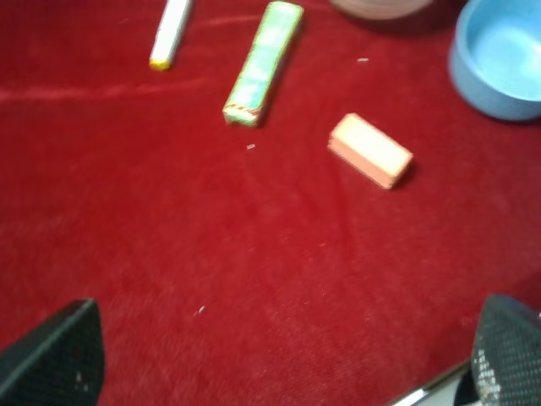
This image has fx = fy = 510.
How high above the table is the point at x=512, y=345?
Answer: 33.9 cm
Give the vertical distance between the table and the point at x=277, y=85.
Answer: 0.0 cm
